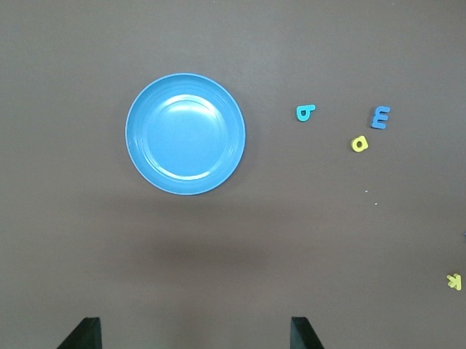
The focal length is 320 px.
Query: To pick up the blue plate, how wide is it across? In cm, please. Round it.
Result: 20 cm
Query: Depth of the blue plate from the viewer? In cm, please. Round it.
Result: 54 cm
